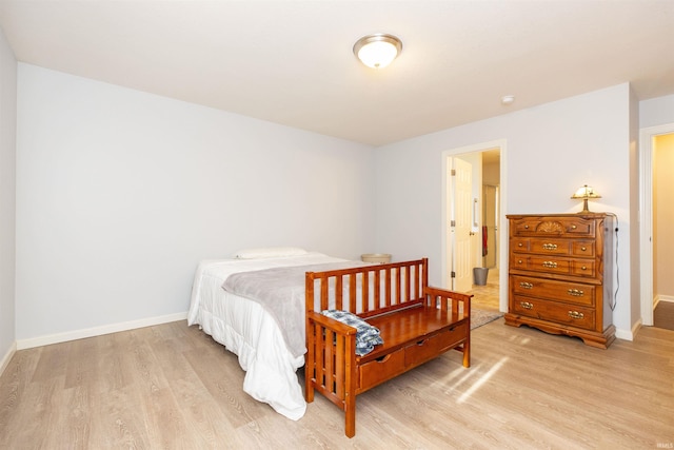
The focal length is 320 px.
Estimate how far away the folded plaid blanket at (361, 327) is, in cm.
180.9
